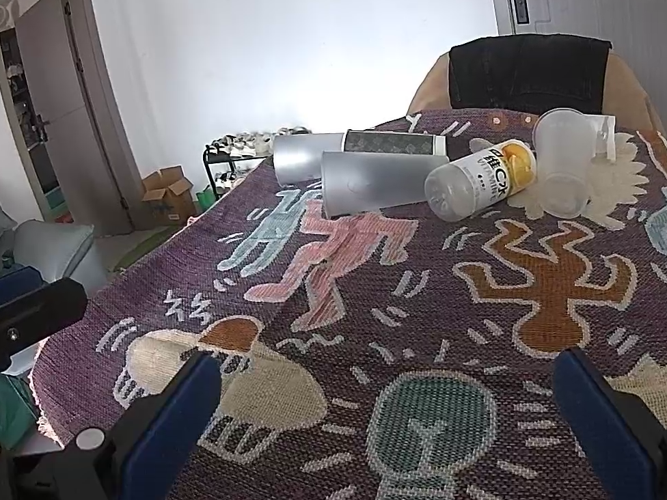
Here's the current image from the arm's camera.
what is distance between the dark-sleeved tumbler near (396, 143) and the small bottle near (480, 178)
Around 5.9 inches.

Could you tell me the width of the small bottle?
Around 2.3 inches.

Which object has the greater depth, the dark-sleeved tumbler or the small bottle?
The dark-sleeved tumbler.

